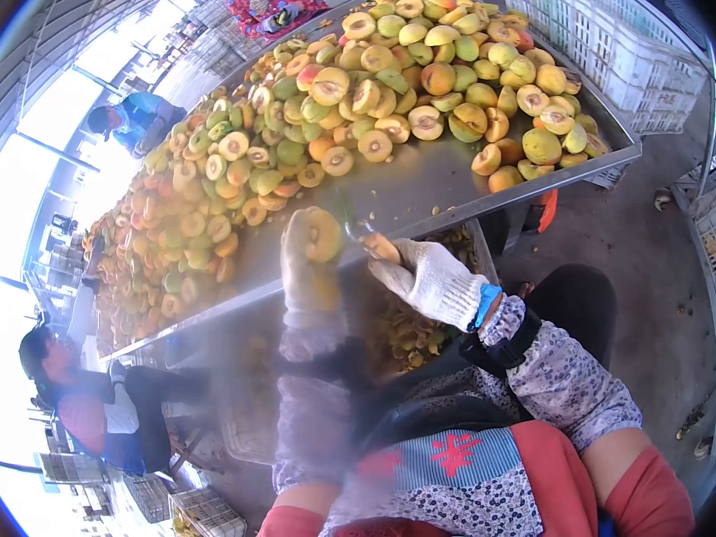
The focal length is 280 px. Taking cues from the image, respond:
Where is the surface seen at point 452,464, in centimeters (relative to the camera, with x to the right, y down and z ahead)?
(8.5, 17.5, 19.0)

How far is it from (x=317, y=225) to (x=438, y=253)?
0.461 ft

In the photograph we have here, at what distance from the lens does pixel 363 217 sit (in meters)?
0.463

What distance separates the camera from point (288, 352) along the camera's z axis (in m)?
0.305

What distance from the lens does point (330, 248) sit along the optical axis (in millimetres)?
316

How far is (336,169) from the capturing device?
48.7 centimetres

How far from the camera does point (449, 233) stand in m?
0.654

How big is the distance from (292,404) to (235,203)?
43.9 cm

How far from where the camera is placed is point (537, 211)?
0.510 m

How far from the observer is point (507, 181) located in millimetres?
349

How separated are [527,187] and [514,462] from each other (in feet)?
1.071

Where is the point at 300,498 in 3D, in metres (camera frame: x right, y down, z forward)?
(-0.063, 0.251, 0.217)

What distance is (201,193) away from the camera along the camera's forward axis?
537 millimetres

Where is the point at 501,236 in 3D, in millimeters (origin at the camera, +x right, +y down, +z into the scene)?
(345, -79, 598)

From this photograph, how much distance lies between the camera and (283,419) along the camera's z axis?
289 mm
